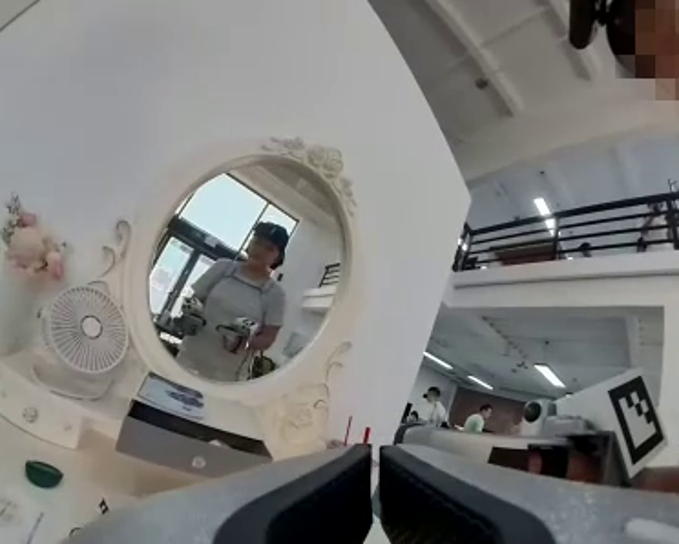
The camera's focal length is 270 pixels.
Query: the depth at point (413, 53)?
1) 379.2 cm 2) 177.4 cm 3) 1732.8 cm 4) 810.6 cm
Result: 1
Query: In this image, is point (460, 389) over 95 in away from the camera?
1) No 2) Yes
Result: 2
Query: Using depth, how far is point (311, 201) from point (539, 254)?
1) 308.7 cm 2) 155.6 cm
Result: 1
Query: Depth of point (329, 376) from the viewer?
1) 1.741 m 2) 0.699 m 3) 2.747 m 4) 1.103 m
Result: 2
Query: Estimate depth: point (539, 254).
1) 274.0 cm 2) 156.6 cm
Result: 1
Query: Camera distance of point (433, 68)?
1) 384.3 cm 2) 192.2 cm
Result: 1
